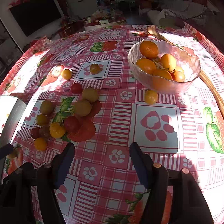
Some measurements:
Q: Tell me whether the surface at x=16, y=127 is closer to the camera than the strawberry-print tablecloth at x=122, y=120. Reply YES or NO.
A: NO.
Q: How much distance separates the camera from the surface at x=120, y=78? (Unit: centimeters)
A: 18.8
Q: Would you say the surface at x=120, y=136 or the surface at x=96, y=112 is farther from the camera?
A: surface at x=96, y=112
